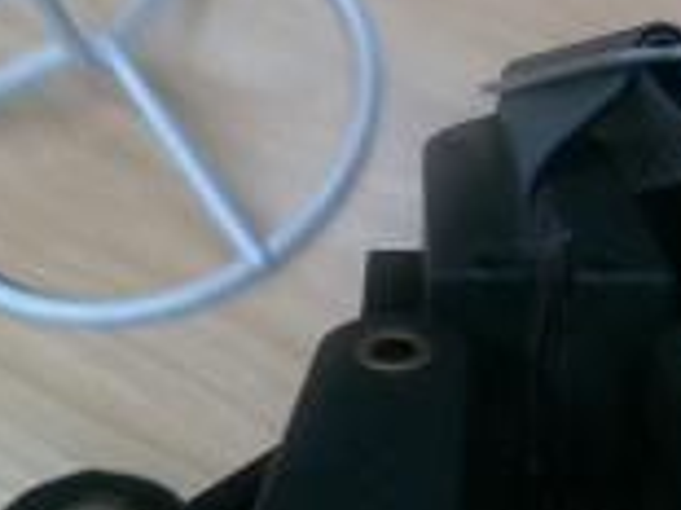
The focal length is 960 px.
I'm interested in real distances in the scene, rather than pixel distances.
> How much distance lies between the point at [503, 437] and the point at [112, 428], point to point? Answer in a sentence.
The point at [112, 428] lies at a distance from the point at [503, 437] of about 17.2 cm.
> I'd like the distance from the camera to the point at [402, 446]. Answer in a sentence.
The distance between the camera and the point at [402, 446] comes out to 6.5 cm.
> Can you tell how far the point at [503, 437] is from the camera? Answer in a sentence.
In camera coordinates, the point at [503, 437] has a depth of 8.4 cm.
> Quick sanity check: the point at [125, 305] more than 41 cm out from the camera?
no
> camera distance: the point at [388, 477] less than the point at [437, 305]?
yes
